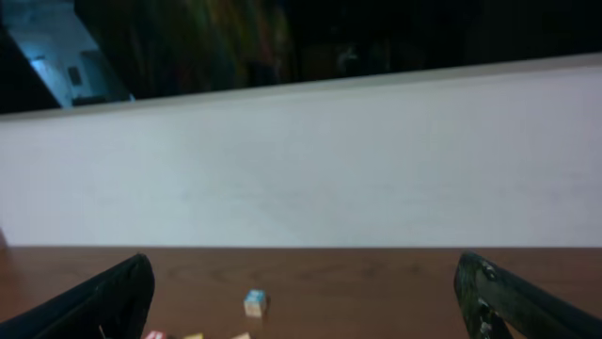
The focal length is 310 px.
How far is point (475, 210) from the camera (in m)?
0.635
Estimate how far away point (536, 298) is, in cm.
6.8
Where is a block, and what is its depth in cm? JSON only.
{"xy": [256, 300], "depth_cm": 54.2}
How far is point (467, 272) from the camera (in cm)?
8.9
